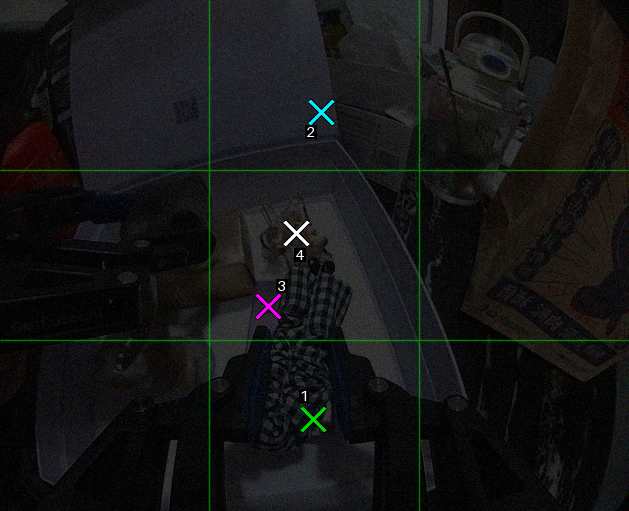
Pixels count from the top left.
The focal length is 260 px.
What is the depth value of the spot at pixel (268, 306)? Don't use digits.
six inches
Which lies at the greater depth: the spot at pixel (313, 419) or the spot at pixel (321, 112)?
the spot at pixel (321, 112)
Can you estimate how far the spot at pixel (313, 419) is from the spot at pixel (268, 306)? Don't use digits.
three inches
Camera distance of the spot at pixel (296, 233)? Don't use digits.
six inches
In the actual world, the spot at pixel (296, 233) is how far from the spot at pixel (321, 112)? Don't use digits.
four inches
